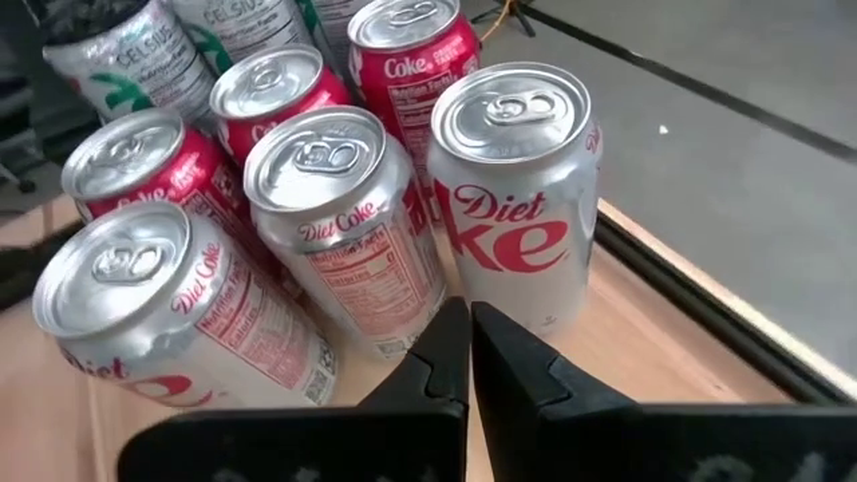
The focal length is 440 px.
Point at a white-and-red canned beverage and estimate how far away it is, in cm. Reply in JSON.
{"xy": [340, 218], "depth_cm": 14.5}
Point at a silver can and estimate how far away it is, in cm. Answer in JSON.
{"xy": [135, 67], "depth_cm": 19.2}
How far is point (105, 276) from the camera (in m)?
0.140
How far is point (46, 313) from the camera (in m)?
0.138
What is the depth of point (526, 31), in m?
2.162
